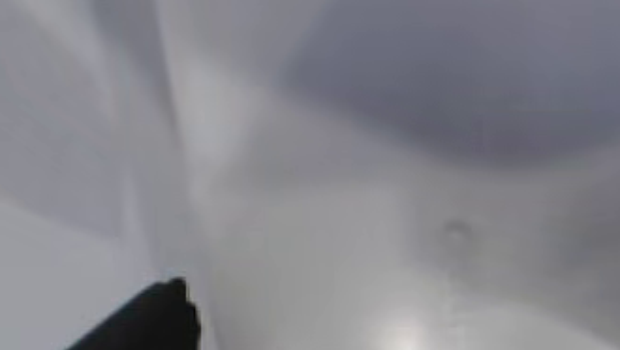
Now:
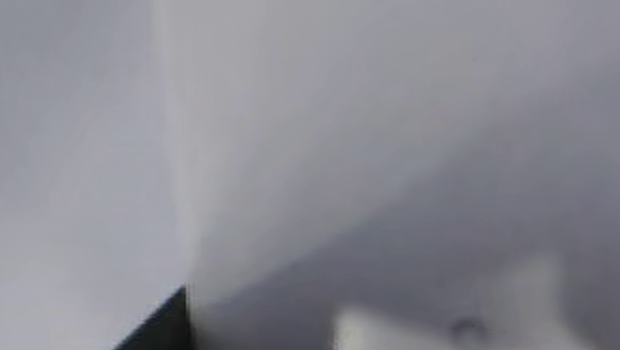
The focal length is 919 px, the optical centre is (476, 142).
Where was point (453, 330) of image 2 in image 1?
moved
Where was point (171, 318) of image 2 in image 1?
on the gripper
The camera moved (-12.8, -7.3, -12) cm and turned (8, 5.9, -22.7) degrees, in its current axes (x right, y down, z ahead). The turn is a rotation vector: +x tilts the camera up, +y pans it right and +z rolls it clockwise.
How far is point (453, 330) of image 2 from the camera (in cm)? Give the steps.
Same point in image 1: it moved, so can't triangulate
Estimated depth: about 10.2 cm
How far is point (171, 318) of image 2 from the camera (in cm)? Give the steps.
Same point in image 1: it moves with the camera, so can't triangulate
Estimated depth: about 10.4 cm
